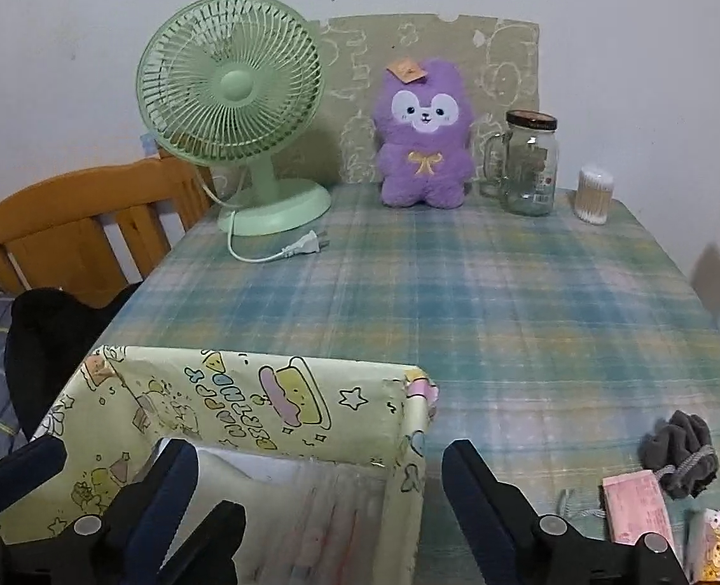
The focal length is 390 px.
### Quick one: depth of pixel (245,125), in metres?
About 0.394 m.

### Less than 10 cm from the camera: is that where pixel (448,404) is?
No.

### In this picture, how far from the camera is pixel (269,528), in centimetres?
About 18.5 cm.

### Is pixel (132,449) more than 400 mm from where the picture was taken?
No.

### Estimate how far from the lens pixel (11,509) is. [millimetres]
About 111 mm.

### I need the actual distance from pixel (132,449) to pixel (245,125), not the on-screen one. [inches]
About 13.5 in.

